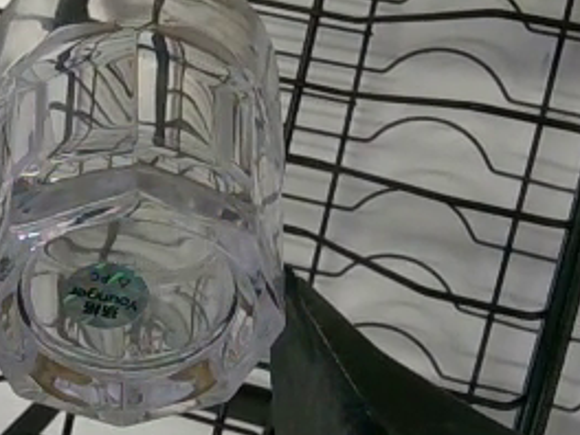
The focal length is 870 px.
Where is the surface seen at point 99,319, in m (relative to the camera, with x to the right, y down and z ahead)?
(-0.030, 0.016, 0.132)

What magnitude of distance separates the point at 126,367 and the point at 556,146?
1.134 feet

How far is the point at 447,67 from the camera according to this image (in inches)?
17.37

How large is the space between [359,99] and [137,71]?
319mm

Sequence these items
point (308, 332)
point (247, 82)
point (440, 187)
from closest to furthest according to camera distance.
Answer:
1. point (308, 332)
2. point (247, 82)
3. point (440, 187)

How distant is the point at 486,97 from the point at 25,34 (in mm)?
331

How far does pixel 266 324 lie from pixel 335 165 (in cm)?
31.4

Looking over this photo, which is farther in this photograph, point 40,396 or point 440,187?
point 440,187

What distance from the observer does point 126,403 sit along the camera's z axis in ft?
0.457

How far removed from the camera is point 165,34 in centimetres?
13.6

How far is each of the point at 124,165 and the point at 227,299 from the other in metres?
0.026

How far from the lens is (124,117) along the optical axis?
131 millimetres

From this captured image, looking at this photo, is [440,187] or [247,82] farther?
[440,187]

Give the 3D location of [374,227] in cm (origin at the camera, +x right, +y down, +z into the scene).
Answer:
(4.1, 0.5, 45.0)

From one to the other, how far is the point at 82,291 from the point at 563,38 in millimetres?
358

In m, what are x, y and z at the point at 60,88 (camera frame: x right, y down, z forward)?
(-0.036, -0.020, 0.133)

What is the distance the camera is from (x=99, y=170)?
12.5 centimetres

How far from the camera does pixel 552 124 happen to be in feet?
1.426

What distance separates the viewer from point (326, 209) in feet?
1.470

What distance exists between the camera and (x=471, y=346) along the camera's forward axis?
0.453 m

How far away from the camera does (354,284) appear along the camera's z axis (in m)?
0.454

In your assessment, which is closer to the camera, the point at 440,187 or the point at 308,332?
the point at 308,332

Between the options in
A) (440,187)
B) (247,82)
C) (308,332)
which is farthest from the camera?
(440,187)
